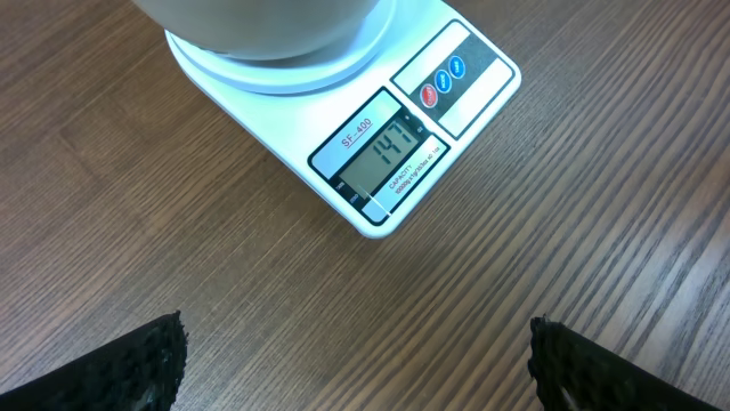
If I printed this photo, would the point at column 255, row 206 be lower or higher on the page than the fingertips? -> The point at column 255, row 206 is higher in the photo.
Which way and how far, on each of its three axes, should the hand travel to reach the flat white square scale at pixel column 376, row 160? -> Measured from the fingertips in the gripper frame, the flat white square scale at pixel column 376, row 160 lies 6 mm to the right, 2 mm up and 131 mm forward.
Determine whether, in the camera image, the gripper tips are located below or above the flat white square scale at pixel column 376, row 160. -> The gripper tips appear below the flat white square scale at pixel column 376, row 160 in the camera image.
